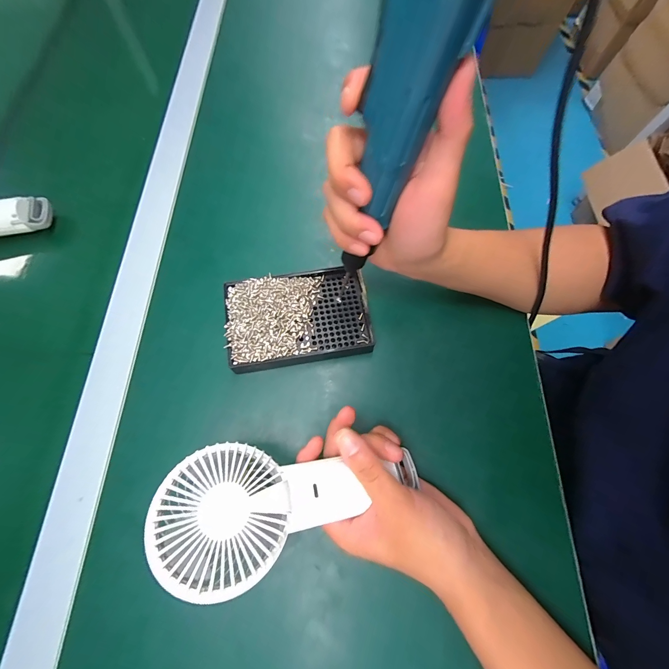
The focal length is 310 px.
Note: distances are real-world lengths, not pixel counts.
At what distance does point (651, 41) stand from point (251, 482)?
1961 mm

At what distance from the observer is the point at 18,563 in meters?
0.92

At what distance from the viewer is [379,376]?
0.990ft

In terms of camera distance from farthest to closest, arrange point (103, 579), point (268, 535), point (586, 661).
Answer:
point (103, 579), point (586, 661), point (268, 535)

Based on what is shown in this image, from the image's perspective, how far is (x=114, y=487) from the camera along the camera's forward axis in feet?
0.87

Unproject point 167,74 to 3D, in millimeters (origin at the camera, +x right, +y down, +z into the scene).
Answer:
(-922, -1432, 1696)

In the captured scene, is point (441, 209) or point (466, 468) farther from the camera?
point (466, 468)

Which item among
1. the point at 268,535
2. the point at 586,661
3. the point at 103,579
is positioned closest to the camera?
the point at 268,535

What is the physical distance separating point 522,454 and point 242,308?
28.8 cm

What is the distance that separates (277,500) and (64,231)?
1.45 m

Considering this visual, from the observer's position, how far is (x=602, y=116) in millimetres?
1409

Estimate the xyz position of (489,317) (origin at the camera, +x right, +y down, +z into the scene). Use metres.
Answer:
(0.161, -0.018, 0.321)

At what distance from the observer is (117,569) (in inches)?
10.16

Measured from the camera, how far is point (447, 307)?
0.32 m

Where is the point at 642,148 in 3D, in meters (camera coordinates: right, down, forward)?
(0.970, -0.584, 0.970)

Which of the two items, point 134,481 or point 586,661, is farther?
point 134,481

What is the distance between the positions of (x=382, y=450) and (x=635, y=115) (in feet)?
6.03

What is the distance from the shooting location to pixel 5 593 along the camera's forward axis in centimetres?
86.2

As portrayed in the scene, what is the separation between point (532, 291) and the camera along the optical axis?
290 mm

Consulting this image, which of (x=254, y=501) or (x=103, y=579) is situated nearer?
(x=254, y=501)

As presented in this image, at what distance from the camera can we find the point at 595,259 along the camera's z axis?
276mm

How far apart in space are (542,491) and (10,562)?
142.5 centimetres

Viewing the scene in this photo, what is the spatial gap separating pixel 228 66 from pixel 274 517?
1.839 feet
